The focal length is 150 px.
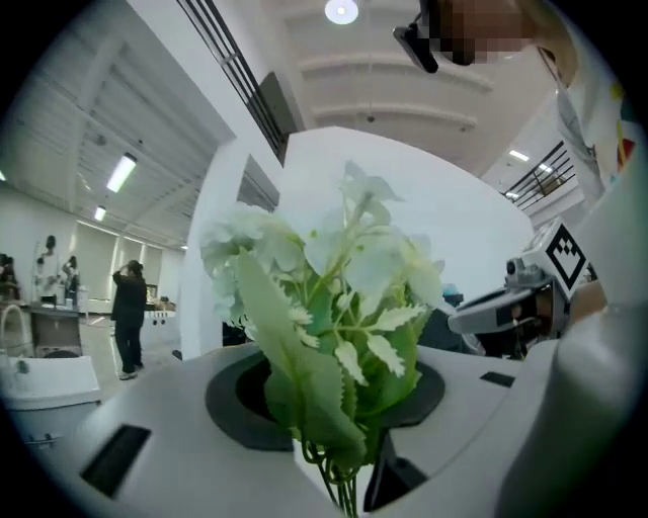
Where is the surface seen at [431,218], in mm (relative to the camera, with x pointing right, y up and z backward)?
(1337, 524, -1615)

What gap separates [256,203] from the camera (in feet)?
8.82

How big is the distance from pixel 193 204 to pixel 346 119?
5102 mm

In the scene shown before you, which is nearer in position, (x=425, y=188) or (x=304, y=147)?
(x=425, y=188)

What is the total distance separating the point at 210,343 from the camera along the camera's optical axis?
2.680 feet

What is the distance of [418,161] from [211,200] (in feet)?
8.46

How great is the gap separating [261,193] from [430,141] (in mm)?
6376

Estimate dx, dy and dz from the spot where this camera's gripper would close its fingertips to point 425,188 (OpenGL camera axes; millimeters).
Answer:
(1354, 1009, -1587)

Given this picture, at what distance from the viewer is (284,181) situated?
2063mm

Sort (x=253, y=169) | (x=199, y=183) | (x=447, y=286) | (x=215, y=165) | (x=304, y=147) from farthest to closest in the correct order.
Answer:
(x=304, y=147)
(x=199, y=183)
(x=253, y=169)
(x=215, y=165)
(x=447, y=286)

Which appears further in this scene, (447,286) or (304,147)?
(304,147)

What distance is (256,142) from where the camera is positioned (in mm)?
1372

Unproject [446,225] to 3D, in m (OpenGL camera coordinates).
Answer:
(1.515, 0.438, -1.564)

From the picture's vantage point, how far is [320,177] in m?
1.96

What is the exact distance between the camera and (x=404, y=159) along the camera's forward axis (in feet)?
6.00

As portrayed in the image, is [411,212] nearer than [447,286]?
No

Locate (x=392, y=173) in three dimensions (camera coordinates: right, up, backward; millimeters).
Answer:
(943, 1185, -1812)

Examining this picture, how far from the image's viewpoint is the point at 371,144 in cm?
196.2

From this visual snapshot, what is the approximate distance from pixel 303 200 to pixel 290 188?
0.31 meters

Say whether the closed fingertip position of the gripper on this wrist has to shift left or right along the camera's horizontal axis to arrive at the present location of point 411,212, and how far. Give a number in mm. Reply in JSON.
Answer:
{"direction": "right", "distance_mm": 1076}

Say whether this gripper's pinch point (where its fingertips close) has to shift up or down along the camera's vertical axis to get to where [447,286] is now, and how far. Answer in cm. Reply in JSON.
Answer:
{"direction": "down", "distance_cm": 8.8}

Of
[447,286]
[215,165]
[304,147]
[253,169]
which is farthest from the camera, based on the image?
[304,147]

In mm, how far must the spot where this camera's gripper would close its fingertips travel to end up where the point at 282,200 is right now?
2155

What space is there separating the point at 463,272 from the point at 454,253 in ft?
0.83

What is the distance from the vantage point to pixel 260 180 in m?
1.72

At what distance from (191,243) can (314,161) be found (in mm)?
1952

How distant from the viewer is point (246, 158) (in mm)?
1246
